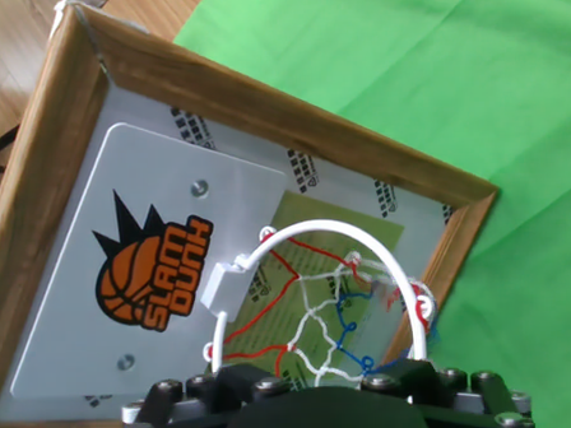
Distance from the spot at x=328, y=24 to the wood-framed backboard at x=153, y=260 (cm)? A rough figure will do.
31 centimeters
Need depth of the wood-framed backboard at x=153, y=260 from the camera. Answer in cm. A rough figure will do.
34 centimeters
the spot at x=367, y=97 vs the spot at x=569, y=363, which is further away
the spot at x=367, y=97
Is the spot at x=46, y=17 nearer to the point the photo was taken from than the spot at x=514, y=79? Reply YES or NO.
NO
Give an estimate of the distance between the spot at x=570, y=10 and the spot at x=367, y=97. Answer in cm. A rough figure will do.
18 centimeters
